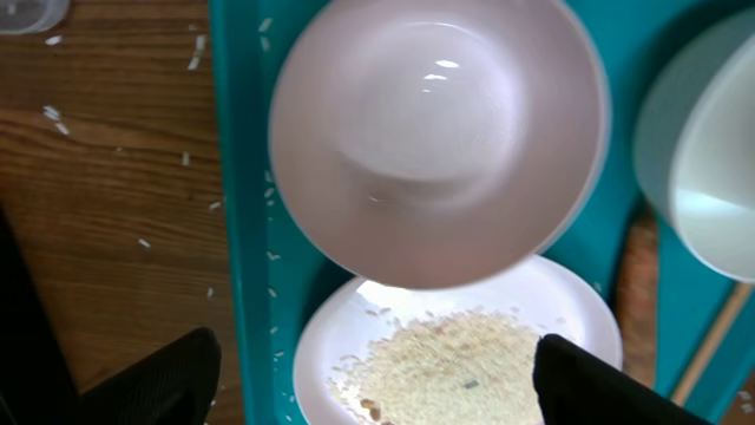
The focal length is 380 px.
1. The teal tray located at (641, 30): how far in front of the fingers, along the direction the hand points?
11.5 centimeters
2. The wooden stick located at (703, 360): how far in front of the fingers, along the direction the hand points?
10.5 centimeters
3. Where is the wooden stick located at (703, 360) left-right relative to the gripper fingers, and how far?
right by 20.6 centimeters
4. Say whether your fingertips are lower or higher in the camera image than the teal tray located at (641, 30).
lower
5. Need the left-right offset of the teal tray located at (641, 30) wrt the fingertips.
right by 11.6 centimeters
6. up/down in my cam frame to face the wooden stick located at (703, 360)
down
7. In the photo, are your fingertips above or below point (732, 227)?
below
